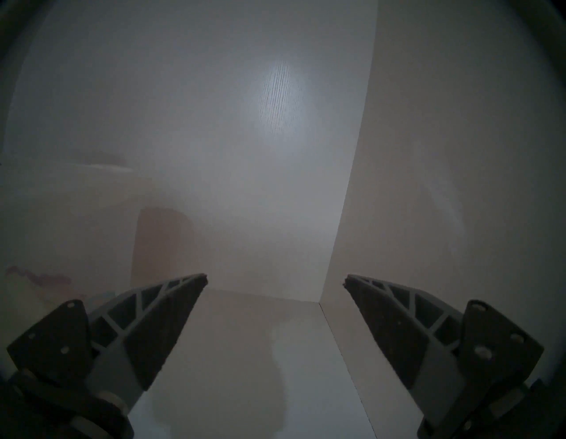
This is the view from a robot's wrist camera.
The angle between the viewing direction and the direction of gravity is 83 degrees.
